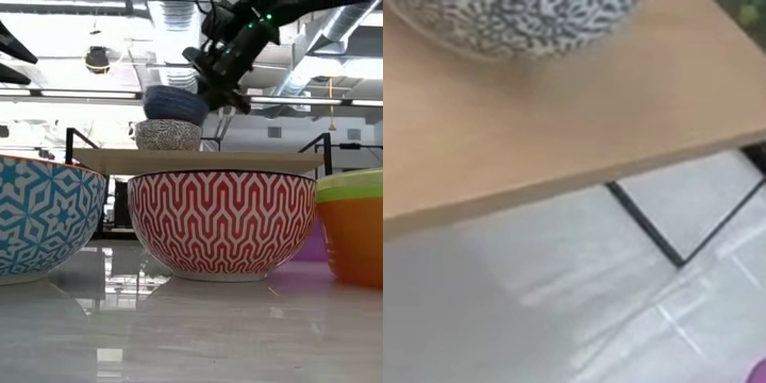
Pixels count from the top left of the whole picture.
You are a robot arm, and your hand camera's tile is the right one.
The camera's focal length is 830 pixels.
The distance from the camera to the spot at 414,177 is 242mm.
Measured from the camera, the spot at 430,164 is 250mm away.
From the viewpoint of this photo, the spot at 667,54 is 434mm away.
